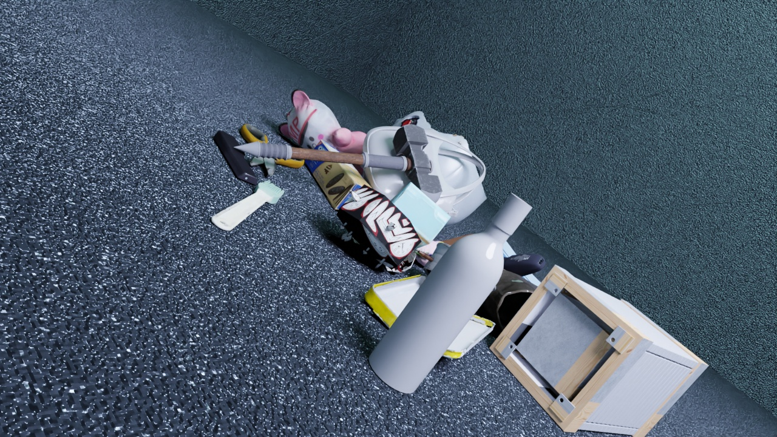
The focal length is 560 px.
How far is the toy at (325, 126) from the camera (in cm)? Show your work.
Edge pixels: (289, 111), (361, 153)
Physical size: about 16.6 cm
Size in the image = sqrt((361 - 289)^2 + (153 - 111)^2) = 83 px
Distance = focal length * physical size / size in the image = 560 * 16.6 / 83 = 112.0 cm
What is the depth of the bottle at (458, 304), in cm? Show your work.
Edge pixels: (523, 201), (383, 381)
Physical size: about 20.1 cm
Size in the image = sqrt((523 - 383)^2 + (381 - 201)^2) = 228 px
Distance = focal length * physical size / size in the image = 560 * 20.1 / 228 = 49.4 cm
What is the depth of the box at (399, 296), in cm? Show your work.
Edge pixels: (377, 283), (473, 347)
Physical size: about 14.1 cm
Size in the image = sqrt((473 - 377)^2 + (347 - 283)^2) = 115 px
Distance = focal length * physical size / size in the image = 560 * 14.1 / 115 = 68.7 cm
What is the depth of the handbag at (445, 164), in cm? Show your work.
Edge pixels: (363, 145), (486, 197)
Physical size: about 23.9 cm
Size in the image = sqrt((486 - 363)^2 + (197 - 145)^2) = 134 px
Distance = focal length * physical size / size in the image = 560 * 23.9 / 134 = 99.9 cm
